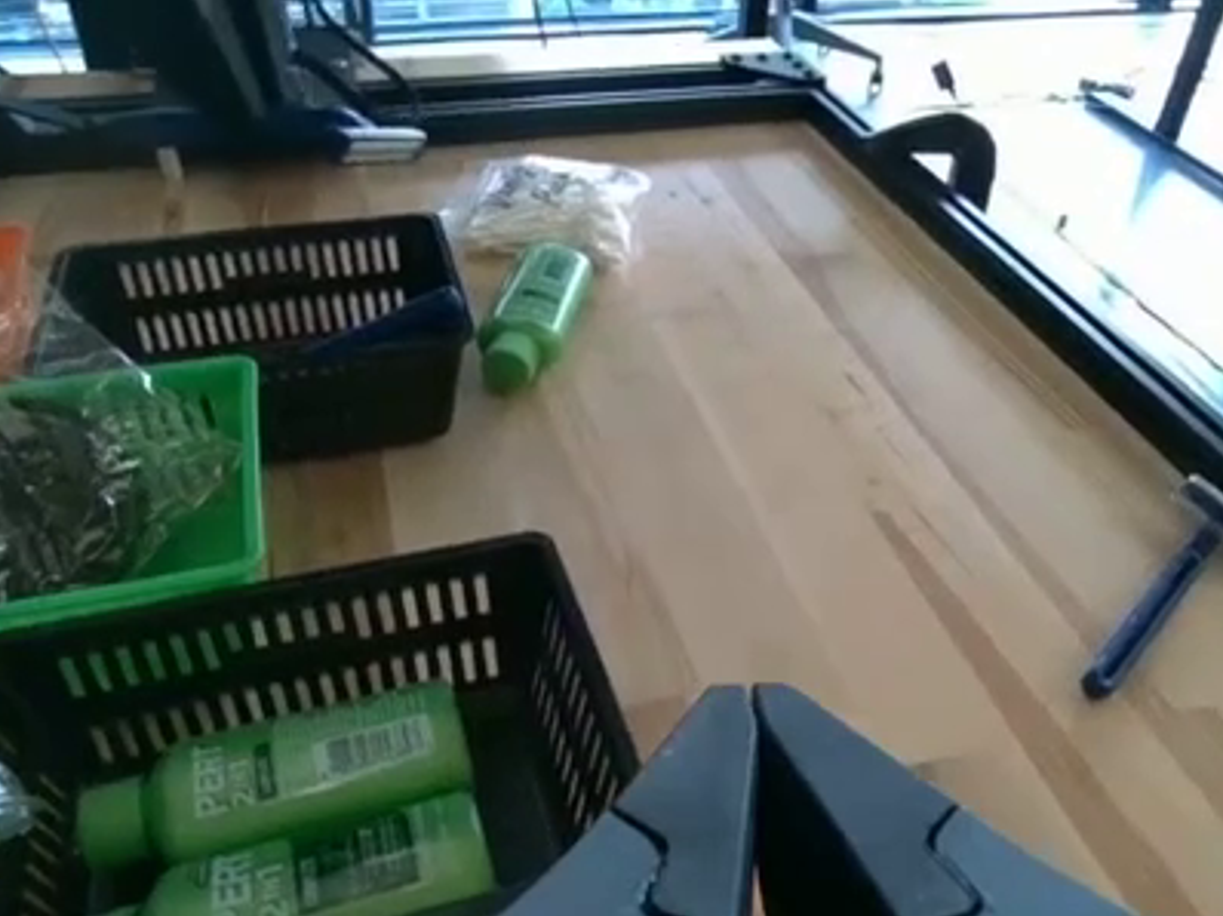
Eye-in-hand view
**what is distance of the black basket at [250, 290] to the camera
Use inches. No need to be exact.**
Roughly 17 in.

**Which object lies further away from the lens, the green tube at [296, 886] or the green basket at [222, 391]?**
The green basket.

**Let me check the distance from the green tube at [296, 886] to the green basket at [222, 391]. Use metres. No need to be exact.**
Roughly 0.18 m.

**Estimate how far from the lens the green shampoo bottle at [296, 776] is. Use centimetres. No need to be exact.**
Roughly 26 cm.

